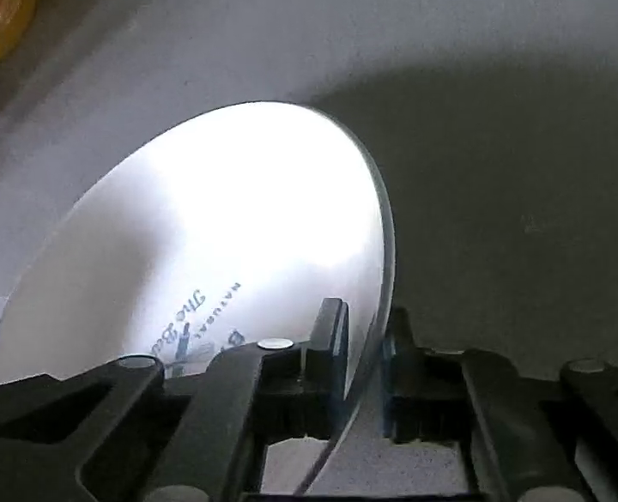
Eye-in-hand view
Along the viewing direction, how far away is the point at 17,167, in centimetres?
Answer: The distance from the camera to the point at 17,167 is 33.3 cm.
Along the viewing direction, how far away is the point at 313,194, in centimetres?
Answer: The distance from the camera to the point at 313,194 is 17.4 cm.
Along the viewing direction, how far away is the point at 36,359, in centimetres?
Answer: The distance from the camera to the point at 36,359 is 20.8 cm.
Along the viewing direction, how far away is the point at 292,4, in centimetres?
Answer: The distance from the camera to the point at 292,4 is 25.7 cm.
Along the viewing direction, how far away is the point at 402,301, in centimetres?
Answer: The distance from the camera to the point at 402,301 is 20.6 cm.
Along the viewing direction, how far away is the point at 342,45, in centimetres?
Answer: The distance from the camera to the point at 342,45 is 24.0 cm.
